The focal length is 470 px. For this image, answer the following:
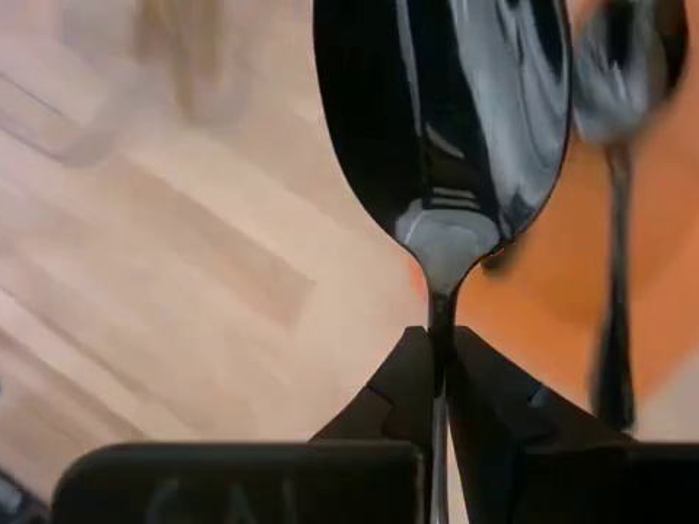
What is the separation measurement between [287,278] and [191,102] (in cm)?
13.6

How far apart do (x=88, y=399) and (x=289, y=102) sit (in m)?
0.349

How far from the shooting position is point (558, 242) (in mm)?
258

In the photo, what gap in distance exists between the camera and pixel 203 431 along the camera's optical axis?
417 mm

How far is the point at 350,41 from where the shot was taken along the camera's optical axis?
8.8 centimetres

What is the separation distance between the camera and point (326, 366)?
0.347 m

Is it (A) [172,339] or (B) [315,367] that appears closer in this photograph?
(B) [315,367]

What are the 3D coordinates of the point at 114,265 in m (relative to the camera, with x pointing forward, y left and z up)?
(0.399, 0.191, -0.003)

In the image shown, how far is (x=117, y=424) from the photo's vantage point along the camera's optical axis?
45.6 cm

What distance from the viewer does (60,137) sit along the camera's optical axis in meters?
0.382

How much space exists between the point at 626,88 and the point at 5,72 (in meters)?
0.435

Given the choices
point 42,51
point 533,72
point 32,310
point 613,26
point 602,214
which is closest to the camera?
point 533,72

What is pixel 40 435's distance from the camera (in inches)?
19.96

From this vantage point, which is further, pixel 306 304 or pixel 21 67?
pixel 21 67

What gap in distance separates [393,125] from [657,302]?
0.754 ft

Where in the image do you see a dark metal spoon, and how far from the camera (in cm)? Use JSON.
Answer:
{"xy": [444, 108], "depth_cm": 8.7}

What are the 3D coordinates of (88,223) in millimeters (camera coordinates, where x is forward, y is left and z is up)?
(397, 210, 31)

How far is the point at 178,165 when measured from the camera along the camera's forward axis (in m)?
0.347
